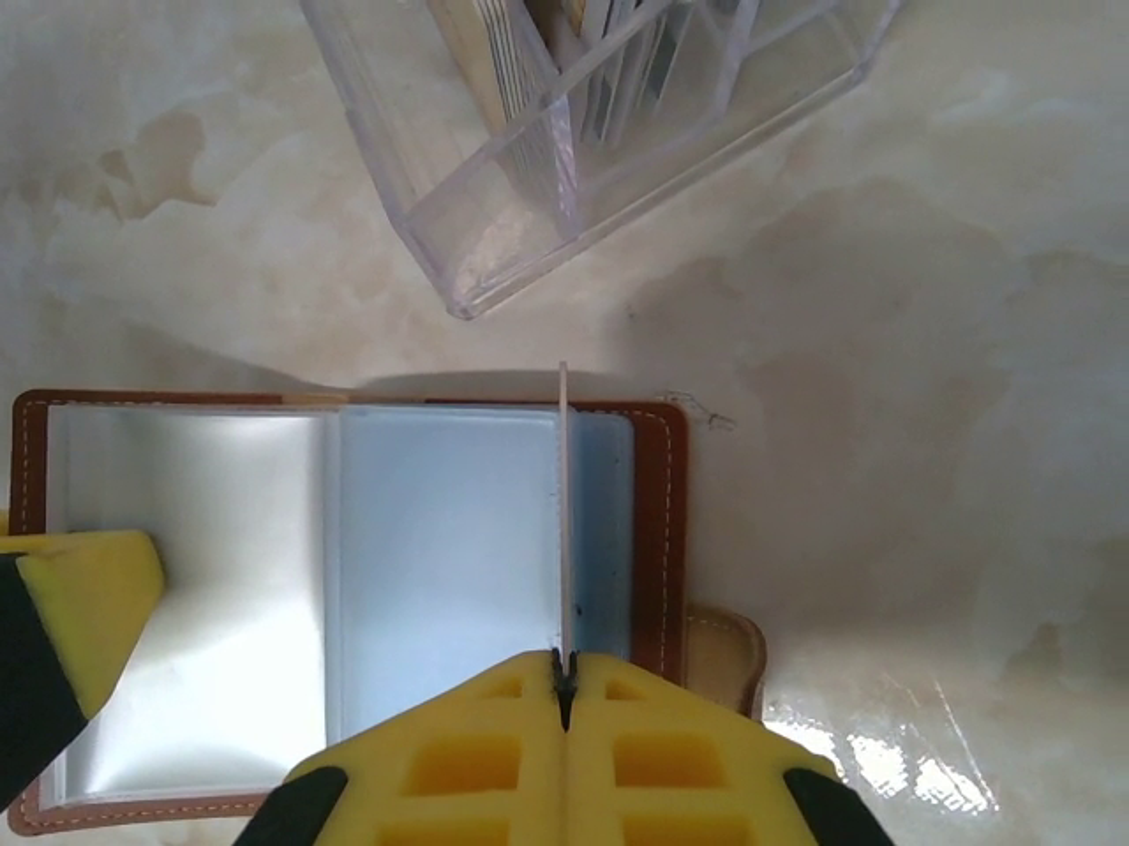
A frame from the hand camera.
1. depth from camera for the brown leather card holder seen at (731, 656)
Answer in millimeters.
137
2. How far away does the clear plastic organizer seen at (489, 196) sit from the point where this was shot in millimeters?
154
